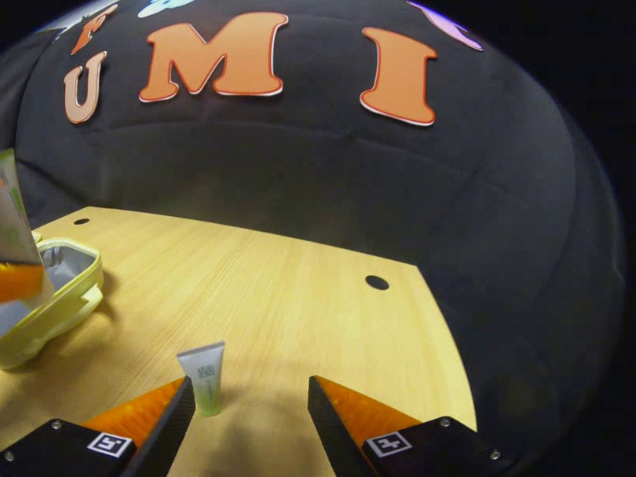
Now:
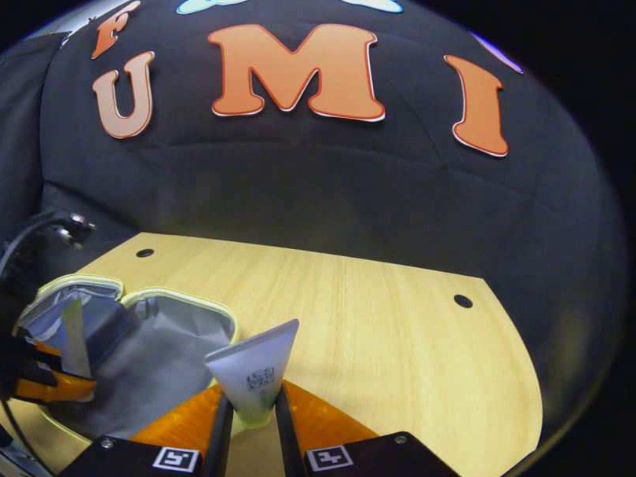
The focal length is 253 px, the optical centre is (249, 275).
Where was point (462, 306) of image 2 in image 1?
[374, 287]
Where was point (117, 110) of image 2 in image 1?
[76, 99]
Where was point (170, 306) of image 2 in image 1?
[69, 255]
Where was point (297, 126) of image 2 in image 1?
[204, 106]
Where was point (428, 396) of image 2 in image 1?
[282, 367]
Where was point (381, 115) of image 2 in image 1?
[279, 88]
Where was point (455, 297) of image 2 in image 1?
[368, 277]
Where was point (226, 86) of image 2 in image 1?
[151, 77]
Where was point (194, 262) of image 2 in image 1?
[115, 230]
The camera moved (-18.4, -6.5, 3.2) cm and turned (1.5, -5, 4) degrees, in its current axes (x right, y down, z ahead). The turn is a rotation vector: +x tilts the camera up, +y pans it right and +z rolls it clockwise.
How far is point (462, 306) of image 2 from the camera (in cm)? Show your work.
In image 1: (374, 287)
Lens distortion: too large to triangulate
Estimated depth ~ 41.7 cm
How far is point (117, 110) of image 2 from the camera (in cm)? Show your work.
In image 1: (76, 99)
Lens distortion: too large to triangulate
Estimated depth ~ 50.8 cm
